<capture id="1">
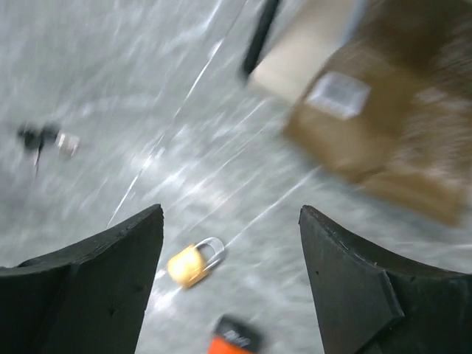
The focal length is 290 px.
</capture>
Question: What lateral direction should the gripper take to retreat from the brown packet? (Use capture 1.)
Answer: left

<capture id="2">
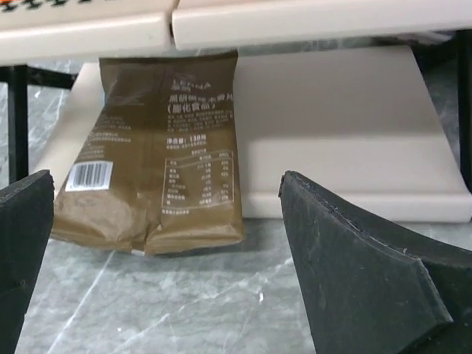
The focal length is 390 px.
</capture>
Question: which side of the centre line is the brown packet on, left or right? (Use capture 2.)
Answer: left

